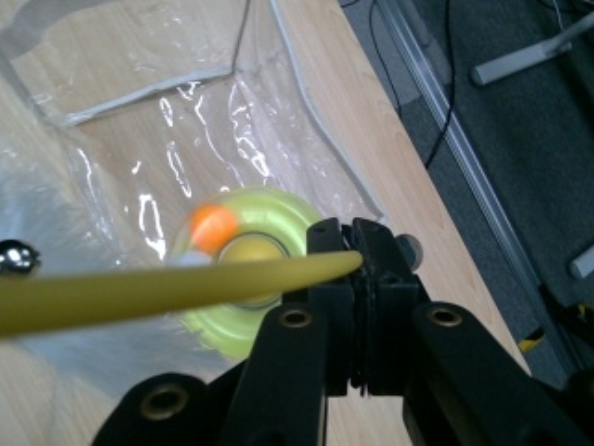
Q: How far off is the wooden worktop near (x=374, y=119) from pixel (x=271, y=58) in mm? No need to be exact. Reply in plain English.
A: Around 150 mm.
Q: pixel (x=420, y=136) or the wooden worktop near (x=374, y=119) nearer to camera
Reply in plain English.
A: The wooden worktop near (x=374, y=119), I think.
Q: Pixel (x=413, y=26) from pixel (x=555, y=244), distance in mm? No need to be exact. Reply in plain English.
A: Approximately 944 mm.
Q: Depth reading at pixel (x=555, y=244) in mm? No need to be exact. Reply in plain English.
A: Close to 1436 mm.
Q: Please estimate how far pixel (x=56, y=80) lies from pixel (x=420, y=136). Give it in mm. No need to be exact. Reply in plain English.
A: About 1160 mm.
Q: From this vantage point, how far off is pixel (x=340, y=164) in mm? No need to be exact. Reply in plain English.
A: That's 500 mm.
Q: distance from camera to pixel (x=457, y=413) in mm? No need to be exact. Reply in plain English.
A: Looks like 54 mm.
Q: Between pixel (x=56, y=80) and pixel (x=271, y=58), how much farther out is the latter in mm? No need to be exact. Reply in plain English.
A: That's about 67 mm.
